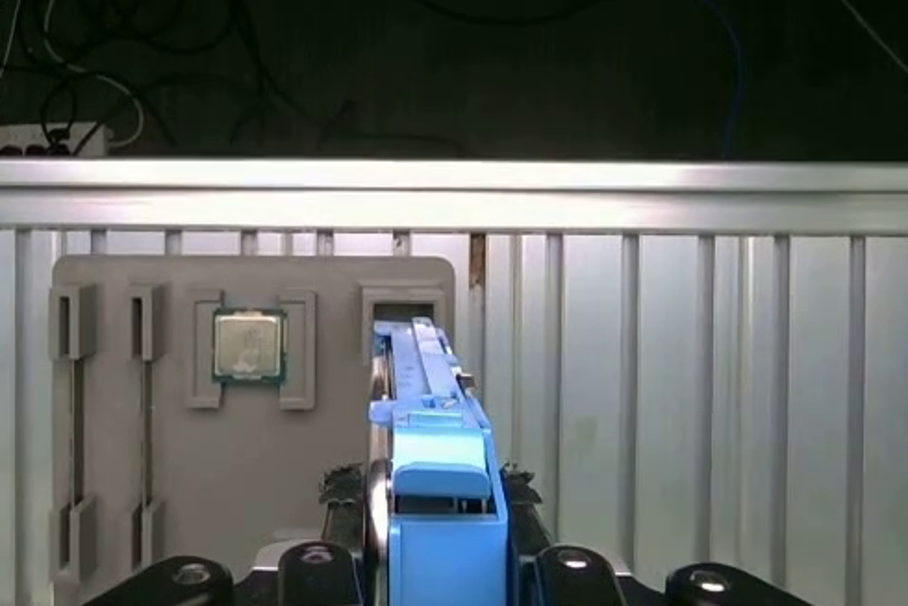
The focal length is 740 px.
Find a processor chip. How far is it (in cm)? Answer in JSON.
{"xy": [249, 336], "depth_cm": 36.6}
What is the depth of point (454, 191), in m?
0.385
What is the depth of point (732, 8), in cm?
121.8
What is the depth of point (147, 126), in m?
1.231
